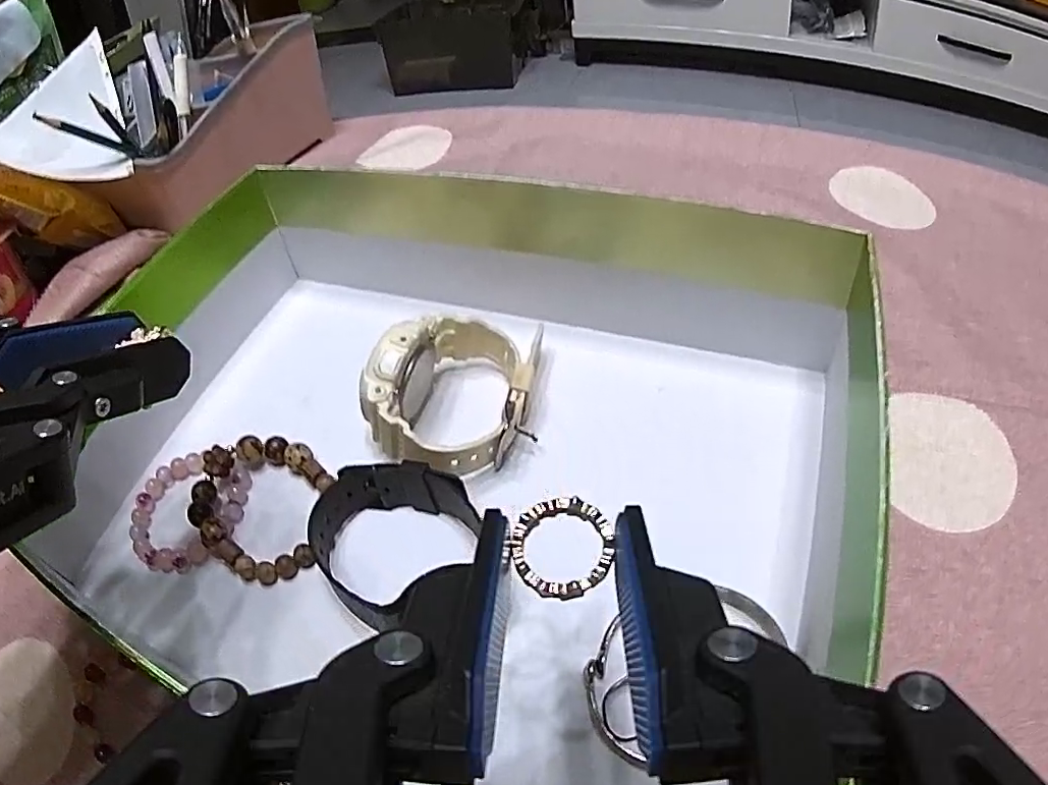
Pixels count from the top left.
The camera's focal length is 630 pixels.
| the cream watch measured width (inches) | 2.4 |
